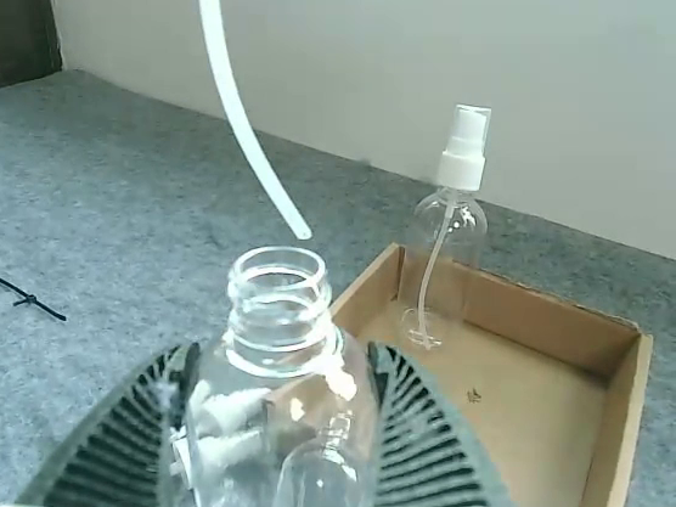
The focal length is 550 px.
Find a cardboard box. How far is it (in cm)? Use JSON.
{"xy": [545, 372], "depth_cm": 32.2}
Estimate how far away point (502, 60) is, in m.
0.428
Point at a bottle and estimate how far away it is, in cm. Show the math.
Location: (448, 230)
Opposite edges: (413, 216), (484, 236)
Size in the image = sqrt((484 - 413)^2 + (236 - 216)^2) = 74 px
Real size ≈ 4.0 cm
Depth = focal length * real size / size in the image = 550 * 4.0 / 74 = 29.7 cm
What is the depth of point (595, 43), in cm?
38.9
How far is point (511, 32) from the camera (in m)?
0.416
